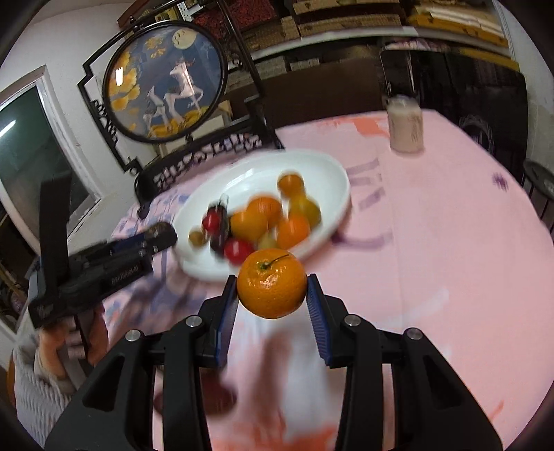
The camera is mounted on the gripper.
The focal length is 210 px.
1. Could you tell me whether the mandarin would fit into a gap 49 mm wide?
yep
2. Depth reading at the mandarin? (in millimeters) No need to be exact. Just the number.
101
